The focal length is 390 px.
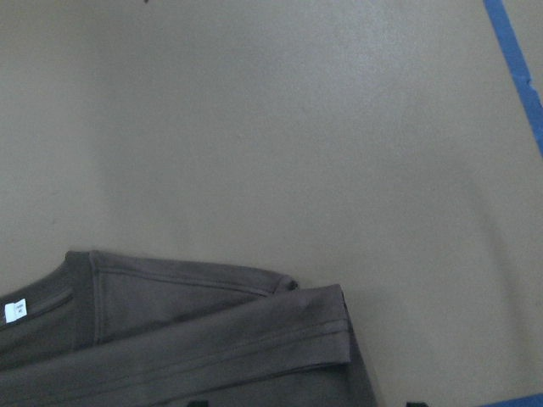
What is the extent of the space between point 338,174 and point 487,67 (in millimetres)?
110

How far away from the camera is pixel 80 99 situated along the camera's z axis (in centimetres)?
28.9

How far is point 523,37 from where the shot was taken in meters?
0.235

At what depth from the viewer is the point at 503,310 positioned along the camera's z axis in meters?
0.224

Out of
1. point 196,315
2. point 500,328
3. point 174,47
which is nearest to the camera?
point 500,328

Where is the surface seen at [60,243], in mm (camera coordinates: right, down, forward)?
(-152, 30, 282)

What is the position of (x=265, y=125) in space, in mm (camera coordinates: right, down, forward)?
(-4, -51, 261)

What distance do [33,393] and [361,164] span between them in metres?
0.276

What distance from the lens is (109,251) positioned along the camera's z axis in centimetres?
27.4

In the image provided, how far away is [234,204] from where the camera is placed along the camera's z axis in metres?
0.260

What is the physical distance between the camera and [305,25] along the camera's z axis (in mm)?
262

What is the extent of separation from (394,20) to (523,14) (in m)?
0.076

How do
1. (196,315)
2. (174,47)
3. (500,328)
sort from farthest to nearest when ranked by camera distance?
(174,47) → (196,315) → (500,328)

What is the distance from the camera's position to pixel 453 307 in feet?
0.753

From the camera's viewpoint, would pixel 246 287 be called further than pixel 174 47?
No

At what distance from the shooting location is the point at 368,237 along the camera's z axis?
24.2 cm

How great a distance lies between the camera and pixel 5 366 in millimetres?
281

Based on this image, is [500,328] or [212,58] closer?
[500,328]

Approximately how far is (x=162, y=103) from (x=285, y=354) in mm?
187

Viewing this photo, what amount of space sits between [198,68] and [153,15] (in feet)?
0.184

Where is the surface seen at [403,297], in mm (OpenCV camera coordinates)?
(78, 57, 235)

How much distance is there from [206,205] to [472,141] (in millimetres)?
171

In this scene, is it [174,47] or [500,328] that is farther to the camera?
[174,47]
